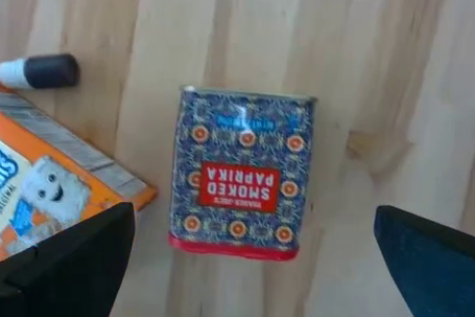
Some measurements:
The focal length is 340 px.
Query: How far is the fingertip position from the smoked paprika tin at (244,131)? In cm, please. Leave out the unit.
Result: 5.7
